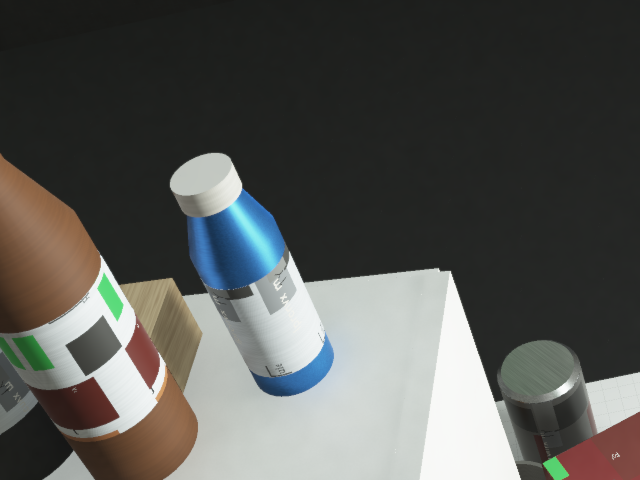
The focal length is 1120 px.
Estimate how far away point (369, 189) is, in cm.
254.8
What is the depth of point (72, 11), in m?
3.653
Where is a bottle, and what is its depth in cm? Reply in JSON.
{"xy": [251, 278], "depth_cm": 51.7}
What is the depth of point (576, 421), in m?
0.887
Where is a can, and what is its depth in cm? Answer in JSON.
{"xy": [546, 399], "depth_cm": 86.3}
